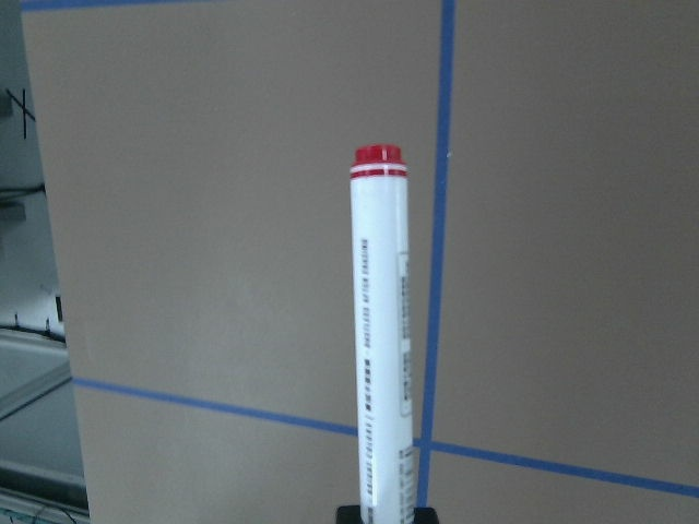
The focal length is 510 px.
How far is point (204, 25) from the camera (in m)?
0.431
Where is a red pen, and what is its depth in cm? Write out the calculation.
Pixel: (378, 326)
Edges: (355, 335), (410, 333)
Apparent size = √((410 − 355)² + (335 − 333)²) = 55 px
Actual size ≈ 1.4 cm
Depth = focal length × actual size ÷ apparent size = 510 × 1.4 ÷ 55 = 13.0 cm
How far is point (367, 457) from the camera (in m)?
0.129
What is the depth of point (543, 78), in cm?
37.7
